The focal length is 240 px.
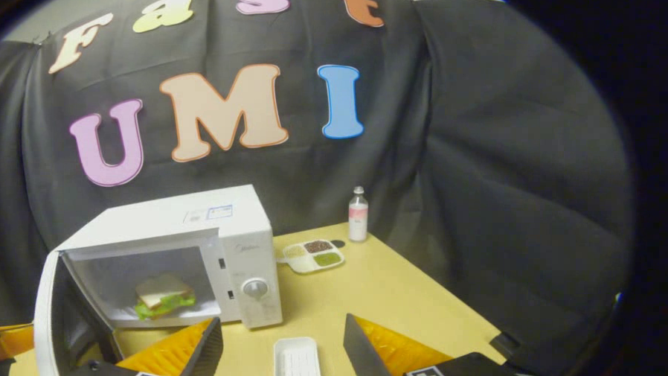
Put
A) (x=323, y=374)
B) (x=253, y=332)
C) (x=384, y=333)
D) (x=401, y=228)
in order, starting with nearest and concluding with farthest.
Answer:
(x=384, y=333), (x=323, y=374), (x=253, y=332), (x=401, y=228)

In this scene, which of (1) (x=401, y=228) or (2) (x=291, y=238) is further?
(1) (x=401, y=228)

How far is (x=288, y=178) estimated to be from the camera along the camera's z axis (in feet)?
2.453

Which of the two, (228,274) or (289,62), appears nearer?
(228,274)

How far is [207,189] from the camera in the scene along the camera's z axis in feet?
2.127

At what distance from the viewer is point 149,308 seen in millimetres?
295

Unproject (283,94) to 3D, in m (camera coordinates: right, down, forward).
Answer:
(-0.136, -0.332, 0.674)

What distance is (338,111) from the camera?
0.760 metres

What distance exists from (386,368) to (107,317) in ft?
1.856

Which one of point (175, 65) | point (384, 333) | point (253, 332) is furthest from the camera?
point (175, 65)

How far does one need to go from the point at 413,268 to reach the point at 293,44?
2.753ft

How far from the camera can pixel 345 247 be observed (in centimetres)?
70.4

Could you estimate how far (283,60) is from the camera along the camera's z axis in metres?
0.646

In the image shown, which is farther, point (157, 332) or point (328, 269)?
point (328, 269)

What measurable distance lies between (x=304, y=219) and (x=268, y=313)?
0.462 m

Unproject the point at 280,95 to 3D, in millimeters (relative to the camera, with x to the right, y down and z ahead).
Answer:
(-147, -326, 670)

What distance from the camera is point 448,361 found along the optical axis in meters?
0.067

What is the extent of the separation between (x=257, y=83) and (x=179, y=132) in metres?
0.283

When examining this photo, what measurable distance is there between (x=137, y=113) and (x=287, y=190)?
56.2 centimetres

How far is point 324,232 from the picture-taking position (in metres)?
0.801

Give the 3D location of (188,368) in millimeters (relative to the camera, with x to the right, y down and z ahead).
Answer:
(-55, 83, 56)

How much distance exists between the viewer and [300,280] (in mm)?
545

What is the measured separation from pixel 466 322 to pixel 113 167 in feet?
3.466
